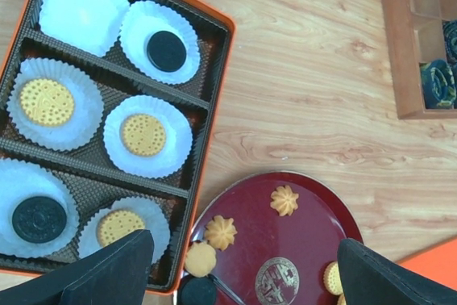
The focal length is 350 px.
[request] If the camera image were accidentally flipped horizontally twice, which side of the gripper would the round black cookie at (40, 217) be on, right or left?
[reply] Left
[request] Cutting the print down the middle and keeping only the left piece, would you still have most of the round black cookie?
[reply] Yes
